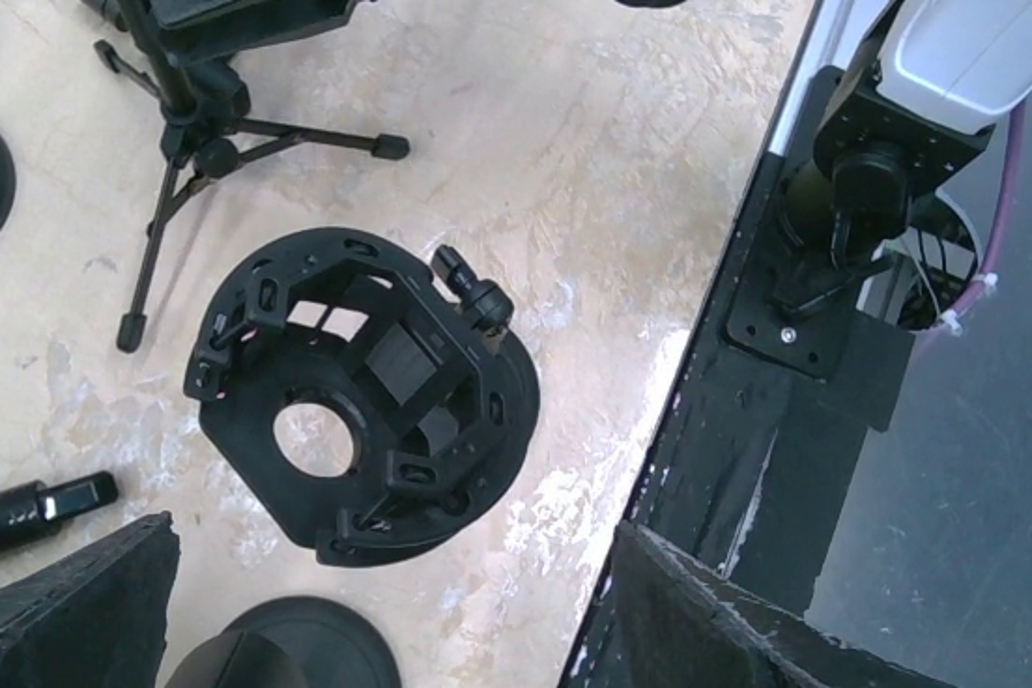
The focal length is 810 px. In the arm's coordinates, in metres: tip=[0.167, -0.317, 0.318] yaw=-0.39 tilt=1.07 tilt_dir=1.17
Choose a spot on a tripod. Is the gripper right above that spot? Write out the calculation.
Tripod: pixel (197, 88)
Where the gripper would land: (397, 555)
Gap right in the image ≈ -0.101 m
Gap up in the image ≈ 0.225 m
Image right, in the arm's axes = (cos(yaw), sin(yaw)) = (cos(-0.39), sin(-0.39)) = (0.925, -0.380)
Image up, in the arm's axes = (-sin(yaw), cos(yaw)) = (0.380, 0.925)
Move = gap right × image right + gap up × image up = -0.101 × (0.925, -0.380) + 0.225 × (0.380, 0.925) = (-0.008, 0.247) m
New position = tip + move = (0.167, -0.317) + (-0.008, 0.247) = (0.159, -0.070) m
Distance to move = √((-0.008)² + 0.247²) = 0.247 m
Lined up (within 0.02 m)? 0.247 ≥ 0.02, so no
